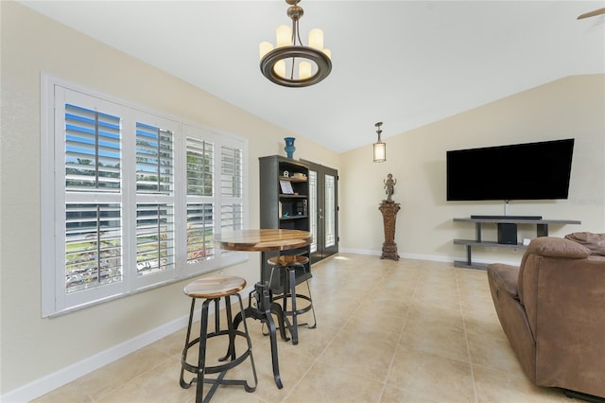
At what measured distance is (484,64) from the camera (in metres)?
3.03

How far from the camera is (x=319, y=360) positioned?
1.86 metres

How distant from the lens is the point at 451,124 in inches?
188

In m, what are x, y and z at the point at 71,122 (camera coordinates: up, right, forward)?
(0.55, -1.60, 1.69)

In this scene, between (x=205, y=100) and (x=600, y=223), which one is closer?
(x=205, y=100)

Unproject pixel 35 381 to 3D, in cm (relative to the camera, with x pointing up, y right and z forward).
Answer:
(-113, -167, 152)

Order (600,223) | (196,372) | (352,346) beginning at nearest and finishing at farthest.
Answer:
(196,372), (352,346), (600,223)

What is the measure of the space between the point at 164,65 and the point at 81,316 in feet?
6.96

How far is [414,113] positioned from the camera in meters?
4.25

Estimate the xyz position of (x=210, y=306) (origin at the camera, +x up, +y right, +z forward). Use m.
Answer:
(-1.14, -1.00, 2.64)

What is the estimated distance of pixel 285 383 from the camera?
5.32 ft

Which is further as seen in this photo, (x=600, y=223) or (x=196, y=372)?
(x=600, y=223)

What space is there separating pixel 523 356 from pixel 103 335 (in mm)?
2987

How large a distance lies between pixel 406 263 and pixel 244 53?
14.6 ft

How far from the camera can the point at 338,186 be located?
604cm

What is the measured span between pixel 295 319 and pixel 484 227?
4206mm

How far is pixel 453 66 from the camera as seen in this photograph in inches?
116

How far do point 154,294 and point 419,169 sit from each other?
195 inches

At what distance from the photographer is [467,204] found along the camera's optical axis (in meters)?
4.65

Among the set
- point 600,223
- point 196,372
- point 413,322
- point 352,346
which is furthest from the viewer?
point 600,223

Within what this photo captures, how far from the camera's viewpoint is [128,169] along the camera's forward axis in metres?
1.96

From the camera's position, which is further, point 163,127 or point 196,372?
point 163,127

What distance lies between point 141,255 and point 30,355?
2.65 ft
